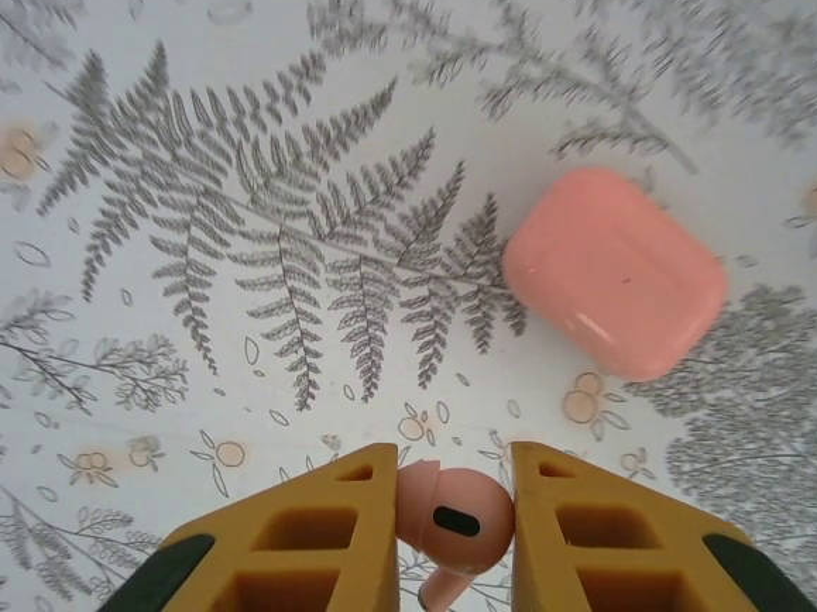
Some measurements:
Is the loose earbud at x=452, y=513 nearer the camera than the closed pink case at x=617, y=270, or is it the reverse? The loose earbud, by the look of it.
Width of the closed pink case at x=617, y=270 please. Just about 5.8 cm.
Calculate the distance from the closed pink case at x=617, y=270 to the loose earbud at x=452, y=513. Estimated: 8.8 cm.
